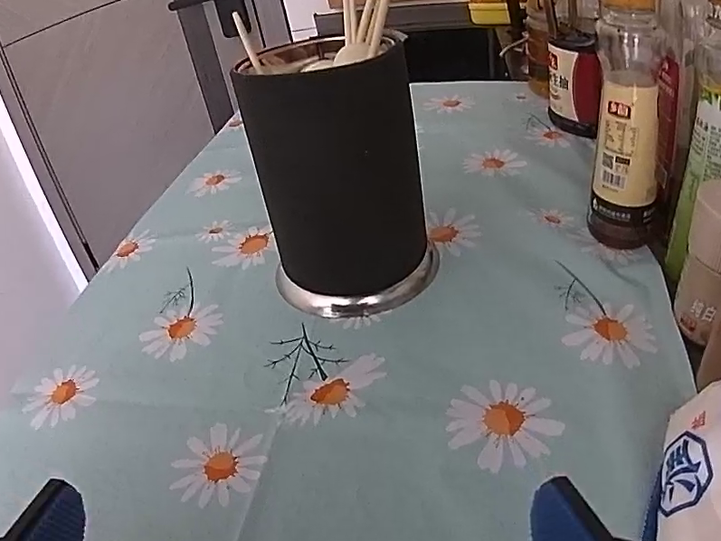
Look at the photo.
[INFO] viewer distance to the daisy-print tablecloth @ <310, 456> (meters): 0.288
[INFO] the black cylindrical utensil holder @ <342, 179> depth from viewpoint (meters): 0.311
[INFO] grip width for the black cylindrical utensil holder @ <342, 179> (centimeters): 9.9
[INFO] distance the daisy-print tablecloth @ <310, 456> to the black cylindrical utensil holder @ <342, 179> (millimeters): 156
